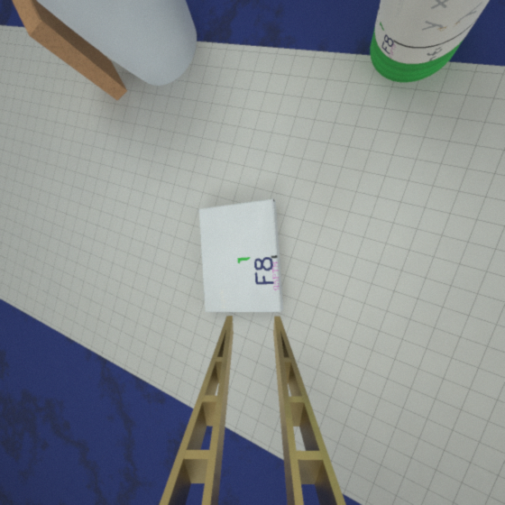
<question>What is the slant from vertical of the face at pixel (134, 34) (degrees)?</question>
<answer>5</answer>
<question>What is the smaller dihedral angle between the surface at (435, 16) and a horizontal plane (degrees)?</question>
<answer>90</answer>
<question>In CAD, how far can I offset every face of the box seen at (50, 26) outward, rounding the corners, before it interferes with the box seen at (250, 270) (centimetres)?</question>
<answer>12.6</answer>
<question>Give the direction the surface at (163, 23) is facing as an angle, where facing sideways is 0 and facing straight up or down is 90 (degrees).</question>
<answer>7</answer>
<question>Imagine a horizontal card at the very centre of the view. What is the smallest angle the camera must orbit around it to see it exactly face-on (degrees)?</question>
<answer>16</answer>
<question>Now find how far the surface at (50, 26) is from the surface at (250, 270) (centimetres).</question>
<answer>19.2</answer>
